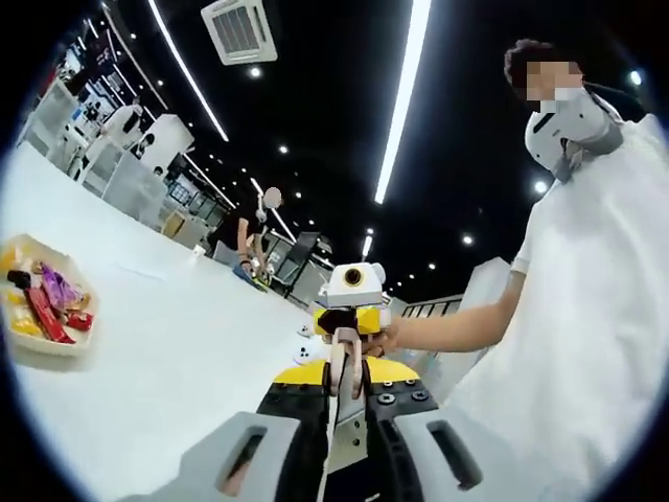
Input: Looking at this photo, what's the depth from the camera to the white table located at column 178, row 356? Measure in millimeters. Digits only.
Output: 261
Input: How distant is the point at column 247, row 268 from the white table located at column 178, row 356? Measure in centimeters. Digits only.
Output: 148.7
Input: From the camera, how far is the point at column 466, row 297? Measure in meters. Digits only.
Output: 2.817
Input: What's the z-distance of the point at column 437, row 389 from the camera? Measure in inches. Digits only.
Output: 77.7
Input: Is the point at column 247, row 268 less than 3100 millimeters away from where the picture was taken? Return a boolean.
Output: True
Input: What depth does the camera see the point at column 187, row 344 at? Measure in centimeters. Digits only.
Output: 31.4
